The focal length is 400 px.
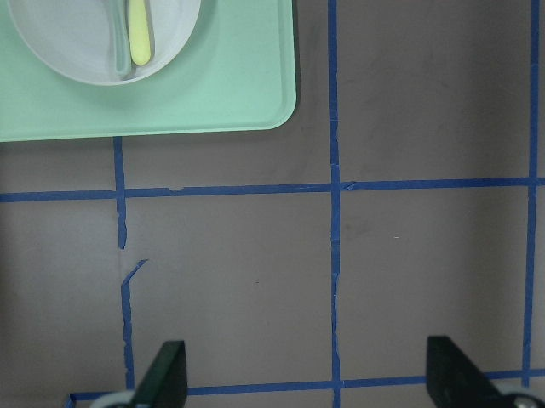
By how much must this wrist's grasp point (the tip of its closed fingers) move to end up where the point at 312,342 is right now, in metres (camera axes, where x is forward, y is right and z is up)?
(0.314, 0.035, -0.106)

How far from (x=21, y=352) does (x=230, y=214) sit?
292 mm

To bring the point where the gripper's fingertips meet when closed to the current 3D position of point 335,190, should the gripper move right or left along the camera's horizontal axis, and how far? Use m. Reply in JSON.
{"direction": "right", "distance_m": 0.060}

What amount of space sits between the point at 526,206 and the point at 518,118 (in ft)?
0.35

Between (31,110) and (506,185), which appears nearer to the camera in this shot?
(31,110)

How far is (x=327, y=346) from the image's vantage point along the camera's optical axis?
18.72 inches

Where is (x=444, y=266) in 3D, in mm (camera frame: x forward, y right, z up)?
(474, 205, -73)

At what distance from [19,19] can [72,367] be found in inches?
15.40

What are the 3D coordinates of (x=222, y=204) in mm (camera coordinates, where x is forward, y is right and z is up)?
(454, -58, 1)

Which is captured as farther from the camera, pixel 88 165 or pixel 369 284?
pixel 369 284

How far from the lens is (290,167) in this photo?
0.45m

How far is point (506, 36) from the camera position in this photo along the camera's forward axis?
45.2 cm

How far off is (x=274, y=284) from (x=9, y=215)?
0.31 meters

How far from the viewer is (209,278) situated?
1.512ft

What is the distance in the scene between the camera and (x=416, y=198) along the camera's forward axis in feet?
1.52

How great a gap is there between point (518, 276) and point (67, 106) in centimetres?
56.2

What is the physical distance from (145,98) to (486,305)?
18.54 inches

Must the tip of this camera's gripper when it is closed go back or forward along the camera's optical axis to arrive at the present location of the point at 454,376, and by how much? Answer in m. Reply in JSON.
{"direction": "back", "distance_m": 0.037}

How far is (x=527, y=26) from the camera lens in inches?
17.80

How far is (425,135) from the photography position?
0.46m

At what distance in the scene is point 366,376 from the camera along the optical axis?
482 millimetres

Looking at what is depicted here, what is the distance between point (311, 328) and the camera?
472 mm

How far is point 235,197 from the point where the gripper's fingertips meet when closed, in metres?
0.31

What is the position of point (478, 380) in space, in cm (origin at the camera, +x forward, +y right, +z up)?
(11.3, 5.9, -5.0)
